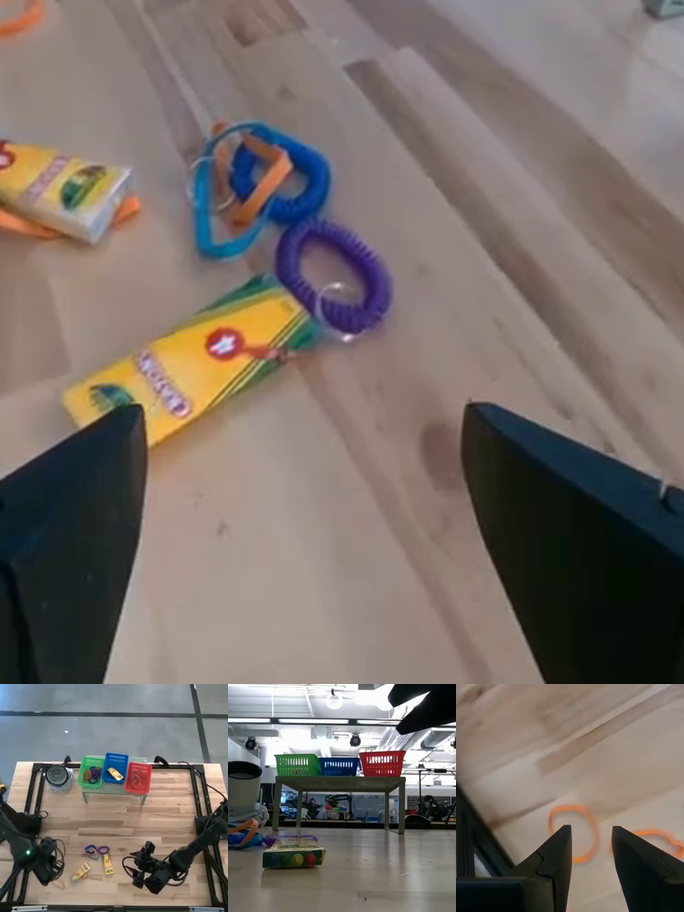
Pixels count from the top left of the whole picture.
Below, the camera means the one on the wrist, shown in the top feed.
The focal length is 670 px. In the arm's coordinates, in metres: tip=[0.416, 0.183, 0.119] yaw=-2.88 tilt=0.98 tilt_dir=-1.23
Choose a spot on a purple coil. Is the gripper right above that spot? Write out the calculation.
Purple coil: at (332, 271)
Going straight down, the gripper lands at: (335, 600)
Error right in the image ≈ 0.008 m
Error up in the image ≈ 0.133 m
Image right, in the arm's axes = (cos(yaw), sin(yaw)) = (cos(-2.88), sin(-2.88)) = (-0.966, -0.259)
Image up, in the arm's axes = (-sin(yaw), cos(yaw)) = (0.259, -0.966)
Move = error right * image right + error up * image up = 0.008 * (-0.966, -0.259) + 0.133 * (0.259, -0.966) = (0.027, -0.131) m
New position = tip + move = (0.416, 0.183) + (0.027, -0.131) = (0.443, 0.052) m
Distance to move = sqrt(0.027^2 + (-0.131)^2) = 0.134 m
Lined up (within 0.02 m)? 0.134 >= 0.02, so no
